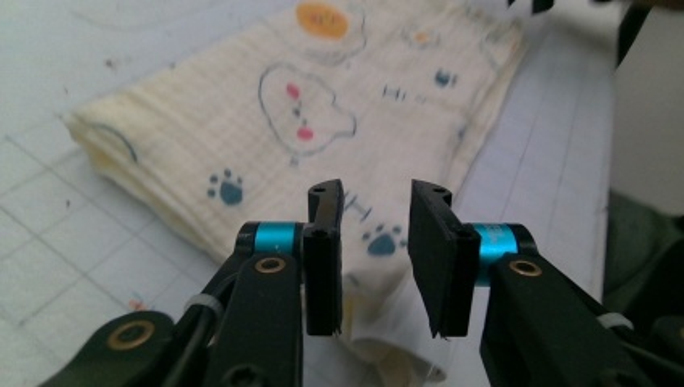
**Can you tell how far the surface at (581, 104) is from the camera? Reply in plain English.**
From the viewpoint of this photo, the surface at (581, 104) is 10.1 inches away.

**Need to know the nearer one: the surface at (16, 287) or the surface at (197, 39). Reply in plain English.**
Checking the surface at (16, 287) against the surface at (197, 39), the one with less depth is the surface at (16, 287).

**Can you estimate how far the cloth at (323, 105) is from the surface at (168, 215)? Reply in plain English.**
The direct distance between the surface at (168, 215) and the cloth at (323, 105) works out to 4.0 inches.

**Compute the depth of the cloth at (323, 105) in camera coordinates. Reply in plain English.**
The range from the camera to the cloth at (323, 105) is 7.7 inches.

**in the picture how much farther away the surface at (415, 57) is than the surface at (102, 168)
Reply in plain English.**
Measured from the camera, the surface at (415, 57) sits behind the surface at (102, 168) by 4.4 inches.

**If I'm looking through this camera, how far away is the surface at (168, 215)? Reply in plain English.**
From the viewpoint of this photo, the surface at (168, 215) is 5.2 inches away.

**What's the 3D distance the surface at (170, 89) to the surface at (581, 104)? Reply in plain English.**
The surface at (170, 89) and the surface at (581, 104) sit about 10.8 inches from each other.

